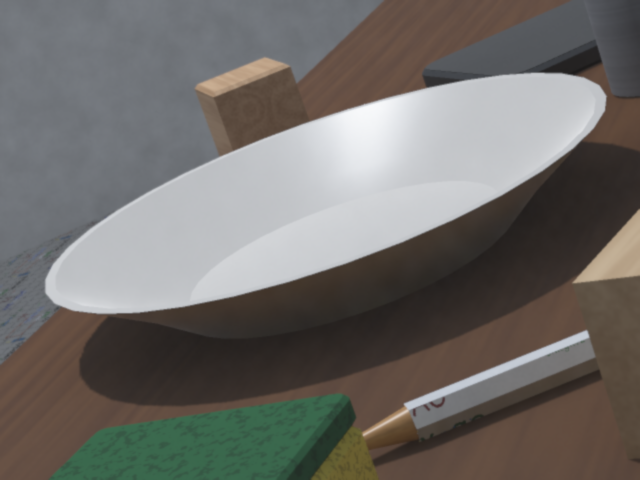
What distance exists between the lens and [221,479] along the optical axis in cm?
31.9

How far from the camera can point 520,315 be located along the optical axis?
0.42m

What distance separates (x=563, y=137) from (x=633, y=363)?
177mm

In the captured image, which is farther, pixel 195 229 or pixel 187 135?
pixel 187 135

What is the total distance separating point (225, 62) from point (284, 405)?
12.850ft

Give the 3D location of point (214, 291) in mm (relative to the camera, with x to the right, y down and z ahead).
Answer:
(-30, 15, 513)

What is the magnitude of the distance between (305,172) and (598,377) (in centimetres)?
21.0

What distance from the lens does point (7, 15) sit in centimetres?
399.9

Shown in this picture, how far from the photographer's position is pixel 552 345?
0.38 m

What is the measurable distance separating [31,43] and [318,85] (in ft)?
11.00

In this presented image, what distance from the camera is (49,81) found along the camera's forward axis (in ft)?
13.31

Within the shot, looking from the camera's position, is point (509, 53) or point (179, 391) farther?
point (509, 53)

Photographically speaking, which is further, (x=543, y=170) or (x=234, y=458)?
(x=543, y=170)

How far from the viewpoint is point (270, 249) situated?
0.53 metres

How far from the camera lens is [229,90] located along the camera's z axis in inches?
25.70

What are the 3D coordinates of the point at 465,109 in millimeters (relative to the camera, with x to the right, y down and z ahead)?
(45, -40, 555)

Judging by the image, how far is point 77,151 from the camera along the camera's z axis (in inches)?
161.57
